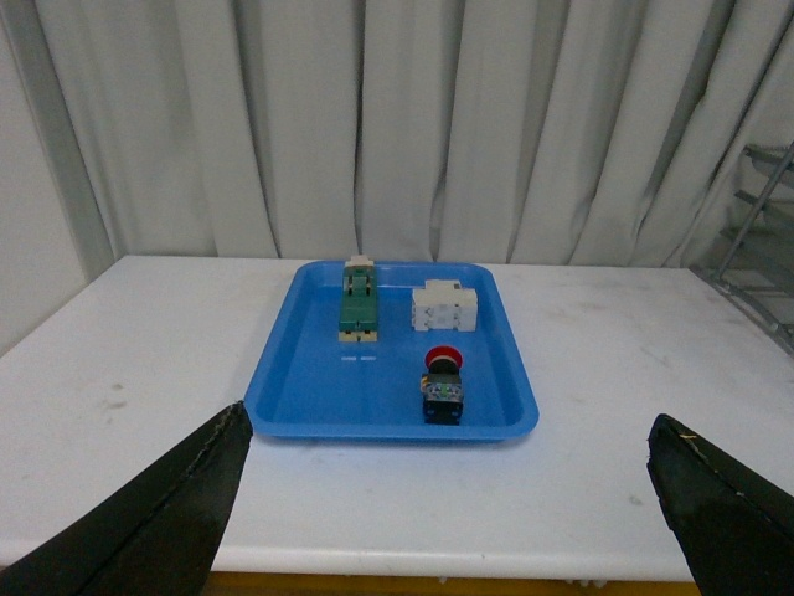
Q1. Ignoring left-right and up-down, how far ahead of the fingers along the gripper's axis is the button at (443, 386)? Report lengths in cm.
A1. About 28.5 cm.

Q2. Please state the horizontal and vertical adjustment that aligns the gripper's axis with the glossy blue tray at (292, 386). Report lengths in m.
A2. Left by 0.116 m; down by 0.258 m.

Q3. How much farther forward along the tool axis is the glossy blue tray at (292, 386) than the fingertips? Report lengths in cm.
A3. About 32.3 cm.

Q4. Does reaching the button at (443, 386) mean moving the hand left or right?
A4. Right.

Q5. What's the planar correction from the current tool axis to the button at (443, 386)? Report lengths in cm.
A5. Right by 3.5 cm; down by 22.8 cm.

